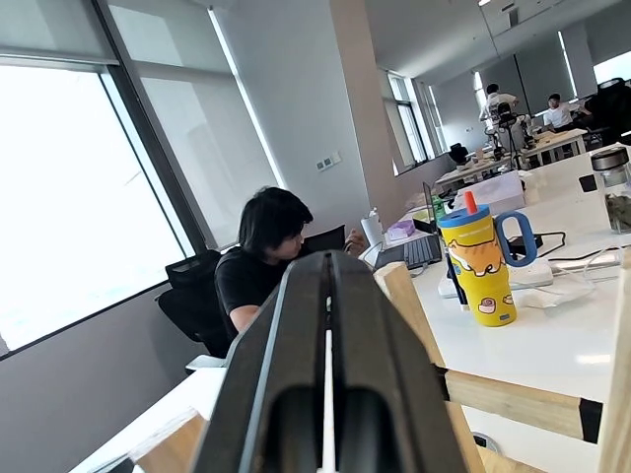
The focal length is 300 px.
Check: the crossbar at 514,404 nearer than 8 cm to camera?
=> No
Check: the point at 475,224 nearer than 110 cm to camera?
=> Yes
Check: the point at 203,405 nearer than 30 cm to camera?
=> No
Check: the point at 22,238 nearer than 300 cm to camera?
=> Yes
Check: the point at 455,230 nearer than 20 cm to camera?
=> No
